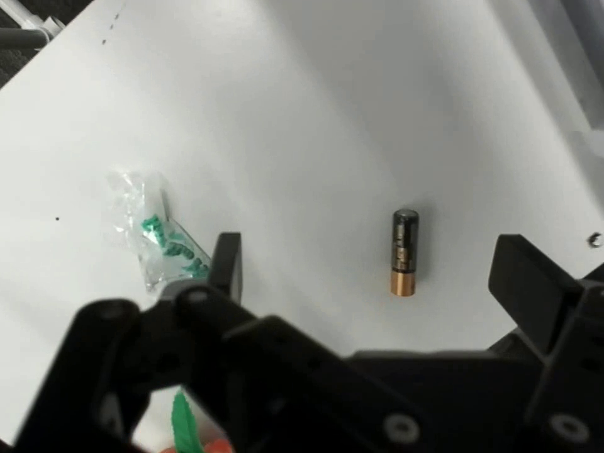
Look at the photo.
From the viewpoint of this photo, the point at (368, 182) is twenty-six centimetres away.
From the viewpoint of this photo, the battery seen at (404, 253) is twenty-six centimetres away.
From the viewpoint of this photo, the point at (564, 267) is twenty-nine centimetres away.
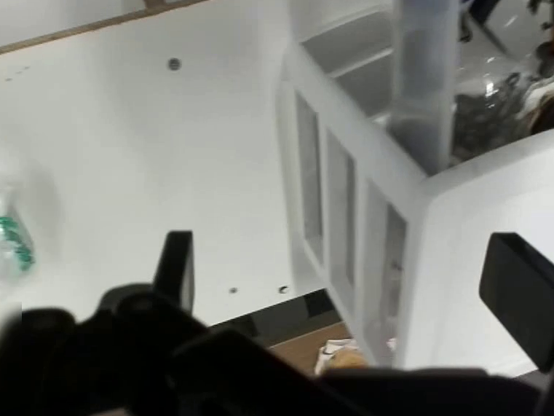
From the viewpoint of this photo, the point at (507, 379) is ten centimetres away.
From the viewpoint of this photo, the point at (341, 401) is eight centimetres away.
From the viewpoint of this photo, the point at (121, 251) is forty centimetres away.
